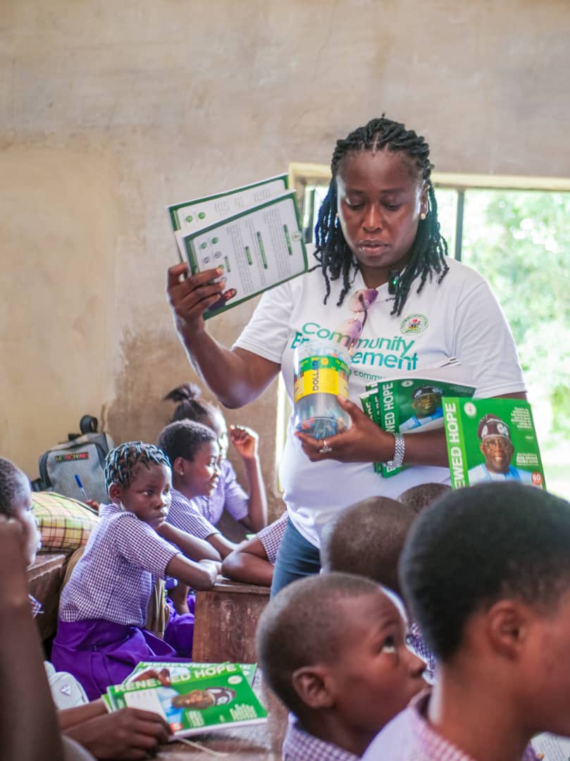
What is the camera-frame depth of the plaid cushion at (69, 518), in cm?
343.0
